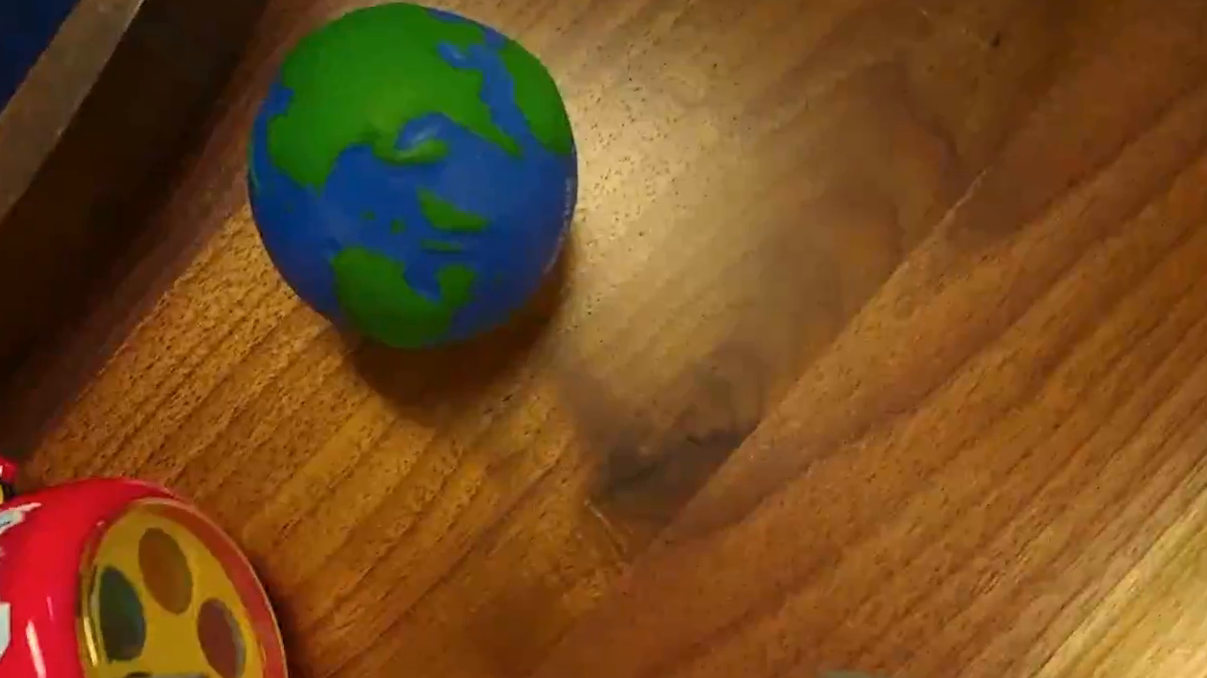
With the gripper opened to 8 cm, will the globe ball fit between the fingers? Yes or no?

Yes

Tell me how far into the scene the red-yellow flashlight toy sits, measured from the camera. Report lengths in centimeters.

14.3

